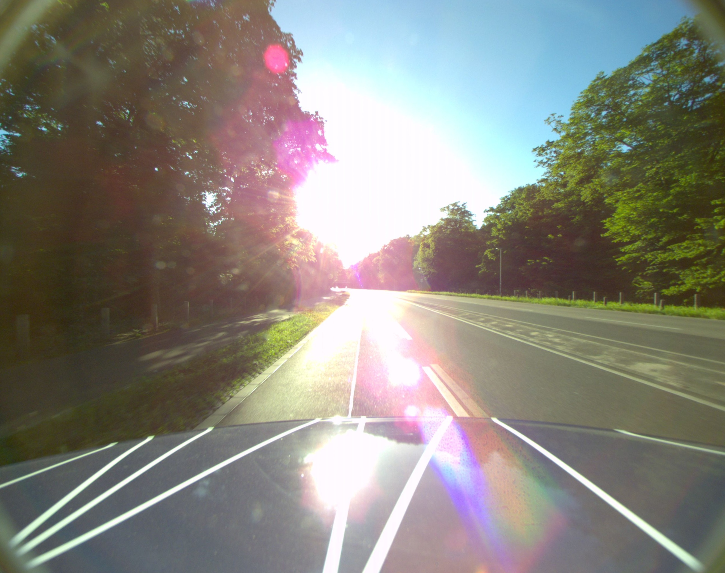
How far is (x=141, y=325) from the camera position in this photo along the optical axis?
30.6ft

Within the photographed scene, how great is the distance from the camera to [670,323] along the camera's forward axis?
8926 millimetres

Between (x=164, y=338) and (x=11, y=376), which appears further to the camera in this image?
(x=164, y=338)

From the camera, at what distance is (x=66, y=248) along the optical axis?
23.1 ft

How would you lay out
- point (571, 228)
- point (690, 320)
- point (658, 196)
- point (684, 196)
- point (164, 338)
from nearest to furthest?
point (164, 338), point (690, 320), point (684, 196), point (658, 196), point (571, 228)

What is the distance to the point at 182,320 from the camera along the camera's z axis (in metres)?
10.2

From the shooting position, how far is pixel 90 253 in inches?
282

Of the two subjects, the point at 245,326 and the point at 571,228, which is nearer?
the point at 245,326

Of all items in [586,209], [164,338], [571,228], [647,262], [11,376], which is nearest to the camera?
[11,376]

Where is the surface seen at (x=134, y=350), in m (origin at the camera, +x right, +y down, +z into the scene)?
(-6.11, 1.62, 6.78)

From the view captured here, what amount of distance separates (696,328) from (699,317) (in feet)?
9.81

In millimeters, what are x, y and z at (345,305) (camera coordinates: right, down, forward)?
(-1638, 1420, 22680)

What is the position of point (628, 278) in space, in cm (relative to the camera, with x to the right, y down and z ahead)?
(1983, -81, 1907)

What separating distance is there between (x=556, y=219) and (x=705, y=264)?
1580 centimetres

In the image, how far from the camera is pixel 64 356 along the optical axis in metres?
6.05

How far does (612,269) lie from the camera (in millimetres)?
19814

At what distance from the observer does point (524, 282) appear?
1133 inches

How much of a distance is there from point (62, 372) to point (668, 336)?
572 inches

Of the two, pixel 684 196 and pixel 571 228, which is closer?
pixel 684 196

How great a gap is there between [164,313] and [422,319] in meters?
11.9

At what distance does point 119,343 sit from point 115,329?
2.10 meters

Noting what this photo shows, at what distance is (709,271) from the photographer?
12594 mm

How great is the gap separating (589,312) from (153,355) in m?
17.5
